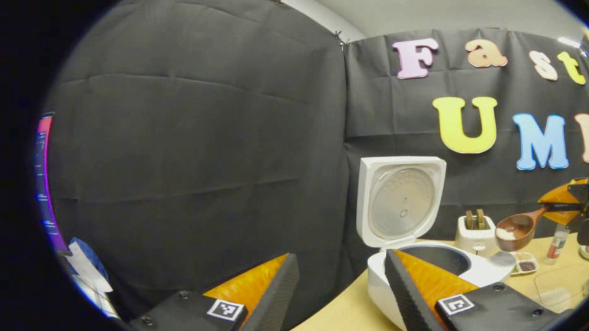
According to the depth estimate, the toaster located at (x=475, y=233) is 397 millimeters from the camera.
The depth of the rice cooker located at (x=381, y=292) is 337 millimeters.
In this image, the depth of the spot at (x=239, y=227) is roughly 704 millimeters.
